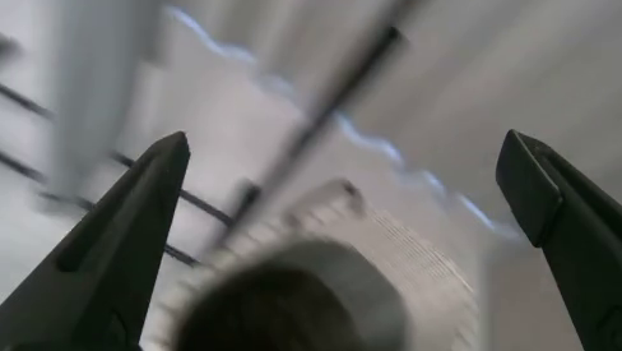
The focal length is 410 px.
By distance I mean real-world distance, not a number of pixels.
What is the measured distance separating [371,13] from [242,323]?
0.837 m

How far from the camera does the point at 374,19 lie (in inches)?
42.19

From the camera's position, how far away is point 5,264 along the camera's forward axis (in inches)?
32.24

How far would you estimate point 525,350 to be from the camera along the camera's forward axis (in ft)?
3.957

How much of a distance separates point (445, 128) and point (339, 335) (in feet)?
2.272

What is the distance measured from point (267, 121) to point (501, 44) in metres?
0.700

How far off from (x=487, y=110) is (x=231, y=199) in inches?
30.13

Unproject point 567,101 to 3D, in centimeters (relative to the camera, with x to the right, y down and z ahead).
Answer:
(67.9, -19.6, 106.2)

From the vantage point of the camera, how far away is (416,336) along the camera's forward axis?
0.814 meters

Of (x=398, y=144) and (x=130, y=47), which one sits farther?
(x=398, y=144)

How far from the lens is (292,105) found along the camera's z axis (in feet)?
4.547

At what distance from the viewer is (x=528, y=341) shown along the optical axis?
3.976 feet

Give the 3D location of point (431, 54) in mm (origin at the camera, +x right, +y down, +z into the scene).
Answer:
(330, -333, 1106)

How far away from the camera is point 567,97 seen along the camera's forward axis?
41.49 inches

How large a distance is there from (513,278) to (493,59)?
74.2 cm

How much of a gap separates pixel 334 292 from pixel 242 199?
0.359 meters

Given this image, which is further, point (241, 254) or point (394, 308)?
point (394, 308)

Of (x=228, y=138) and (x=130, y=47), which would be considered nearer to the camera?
(x=130, y=47)

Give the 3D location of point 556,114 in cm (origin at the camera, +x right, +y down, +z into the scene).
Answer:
(67.0, -16.8, 110.2)

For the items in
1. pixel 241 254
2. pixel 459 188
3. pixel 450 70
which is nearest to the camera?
pixel 241 254

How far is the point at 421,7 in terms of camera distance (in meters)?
1.022

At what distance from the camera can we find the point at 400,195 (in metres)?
1.413

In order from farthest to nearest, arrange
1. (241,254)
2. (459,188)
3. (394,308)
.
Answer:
(459,188)
(394,308)
(241,254)
